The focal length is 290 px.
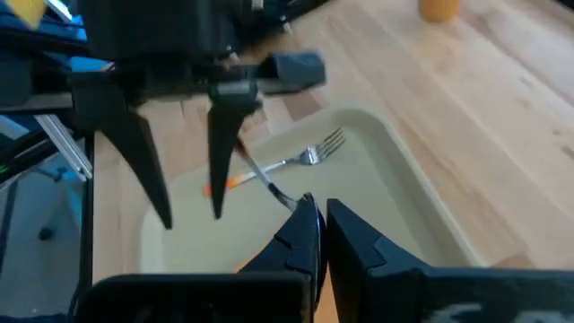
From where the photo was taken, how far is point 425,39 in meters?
0.417

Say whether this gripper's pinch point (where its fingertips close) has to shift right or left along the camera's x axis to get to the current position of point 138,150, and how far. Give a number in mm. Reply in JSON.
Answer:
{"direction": "left", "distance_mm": 98}

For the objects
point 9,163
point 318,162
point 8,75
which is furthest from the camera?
point 9,163

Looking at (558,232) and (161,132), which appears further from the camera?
(161,132)

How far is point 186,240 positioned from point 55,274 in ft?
5.350

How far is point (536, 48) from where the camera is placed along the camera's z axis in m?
0.358

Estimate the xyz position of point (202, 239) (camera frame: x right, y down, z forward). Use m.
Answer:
(-0.118, 0.098, 0.376)

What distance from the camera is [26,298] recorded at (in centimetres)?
148.8

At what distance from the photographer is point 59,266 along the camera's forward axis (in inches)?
59.37

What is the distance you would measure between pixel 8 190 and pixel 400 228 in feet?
8.562

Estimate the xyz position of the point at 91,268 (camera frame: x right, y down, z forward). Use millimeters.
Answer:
(-288, 150, 409)

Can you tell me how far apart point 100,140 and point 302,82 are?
51.8 cm

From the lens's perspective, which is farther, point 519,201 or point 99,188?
point 99,188

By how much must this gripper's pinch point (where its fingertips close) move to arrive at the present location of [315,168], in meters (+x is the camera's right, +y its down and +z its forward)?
(0.017, -0.012, 0.264)

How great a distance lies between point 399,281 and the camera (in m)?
0.046

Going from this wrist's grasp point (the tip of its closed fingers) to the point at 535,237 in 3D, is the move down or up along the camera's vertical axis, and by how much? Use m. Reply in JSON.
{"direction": "down", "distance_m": 0.051}

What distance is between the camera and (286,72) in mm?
171

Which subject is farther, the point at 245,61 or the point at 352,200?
the point at 245,61

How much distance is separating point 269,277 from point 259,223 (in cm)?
33.3

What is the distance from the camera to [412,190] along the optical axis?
0.322 m

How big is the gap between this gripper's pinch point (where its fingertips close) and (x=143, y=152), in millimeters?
114

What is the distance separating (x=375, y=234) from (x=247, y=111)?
121 mm

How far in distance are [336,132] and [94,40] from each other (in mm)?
296

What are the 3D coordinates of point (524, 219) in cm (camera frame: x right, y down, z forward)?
(22.5, 5.5, 28.1)

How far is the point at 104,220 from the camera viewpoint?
0.445 meters

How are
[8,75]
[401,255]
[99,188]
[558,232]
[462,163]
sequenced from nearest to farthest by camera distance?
[401,255]
[8,75]
[558,232]
[462,163]
[99,188]

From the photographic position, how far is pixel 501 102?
0.340 m
